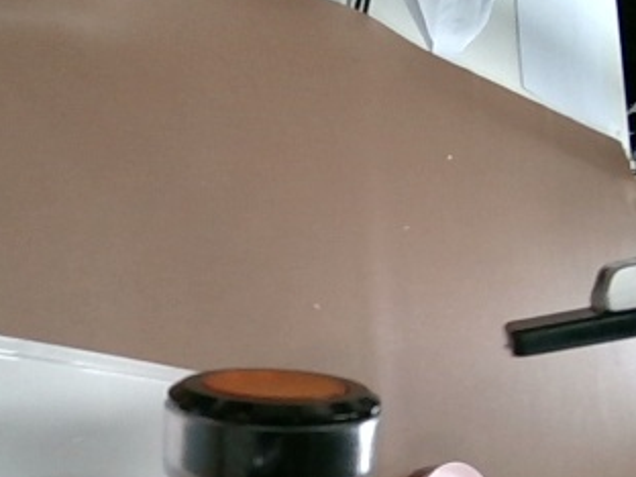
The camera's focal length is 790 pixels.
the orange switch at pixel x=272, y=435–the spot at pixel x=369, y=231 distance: 63.9 centimetres
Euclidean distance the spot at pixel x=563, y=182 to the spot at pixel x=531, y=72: 15.6 centimetres
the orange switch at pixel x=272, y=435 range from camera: 11.7 centimetres
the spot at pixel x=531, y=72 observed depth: 108.6 centimetres
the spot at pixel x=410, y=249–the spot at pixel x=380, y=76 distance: 17.6 centimetres
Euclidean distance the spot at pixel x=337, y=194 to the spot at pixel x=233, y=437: 61.1 centimetres
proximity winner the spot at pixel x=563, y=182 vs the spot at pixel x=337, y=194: The spot at pixel x=337, y=194
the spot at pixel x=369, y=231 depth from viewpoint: 75.3 centimetres
